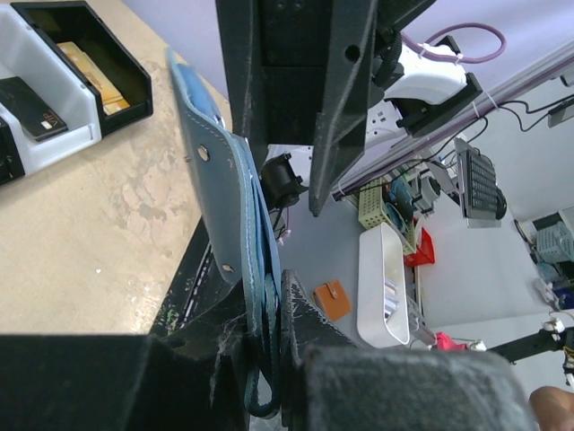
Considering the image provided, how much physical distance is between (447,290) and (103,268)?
10.136 feet

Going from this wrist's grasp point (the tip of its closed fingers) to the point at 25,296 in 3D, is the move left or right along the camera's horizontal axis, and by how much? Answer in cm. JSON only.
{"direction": "left", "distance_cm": 28.9}

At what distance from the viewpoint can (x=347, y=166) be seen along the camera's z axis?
8.10 inches

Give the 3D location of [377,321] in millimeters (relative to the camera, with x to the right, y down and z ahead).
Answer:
(190, 229, 774)

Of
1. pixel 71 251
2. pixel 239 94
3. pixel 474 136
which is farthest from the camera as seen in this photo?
pixel 474 136

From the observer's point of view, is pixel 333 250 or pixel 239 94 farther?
pixel 333 250

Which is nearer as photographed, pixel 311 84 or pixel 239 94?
pixel 239 94

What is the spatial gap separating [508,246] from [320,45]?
318.8 cm

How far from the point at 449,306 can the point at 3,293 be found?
3111mm

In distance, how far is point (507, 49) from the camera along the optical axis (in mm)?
708

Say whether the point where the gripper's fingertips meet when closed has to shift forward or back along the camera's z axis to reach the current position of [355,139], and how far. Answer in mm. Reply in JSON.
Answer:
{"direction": "forward", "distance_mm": 66}

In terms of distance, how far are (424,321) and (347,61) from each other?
323.1cm

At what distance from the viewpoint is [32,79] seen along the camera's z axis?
1.552 ft

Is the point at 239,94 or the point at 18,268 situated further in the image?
the point at 18,268

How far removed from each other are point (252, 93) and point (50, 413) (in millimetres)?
172

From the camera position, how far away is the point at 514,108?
749 mm

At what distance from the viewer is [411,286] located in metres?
3.19

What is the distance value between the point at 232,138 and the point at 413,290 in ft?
10.90

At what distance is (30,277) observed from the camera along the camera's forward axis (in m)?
0.40

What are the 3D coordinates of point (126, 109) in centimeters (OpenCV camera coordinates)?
(-25.8, -17.1, 54.2)

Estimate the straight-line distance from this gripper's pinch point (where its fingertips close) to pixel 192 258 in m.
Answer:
0.46

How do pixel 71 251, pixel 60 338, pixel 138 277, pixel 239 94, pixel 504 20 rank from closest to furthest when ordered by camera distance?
pixel 60 338 → pixel 239 94 → pixel 71 251 → pixel 138 277 → pixel 504 20

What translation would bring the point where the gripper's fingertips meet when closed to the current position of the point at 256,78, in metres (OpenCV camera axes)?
(-0.011, -0.101, 0.041)

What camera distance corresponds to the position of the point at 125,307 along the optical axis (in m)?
0.46

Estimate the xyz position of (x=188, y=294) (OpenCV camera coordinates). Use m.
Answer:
(-0.159, 0.118, 0.540)

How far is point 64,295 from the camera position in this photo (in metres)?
0.41

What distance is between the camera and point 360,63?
0.18 meters
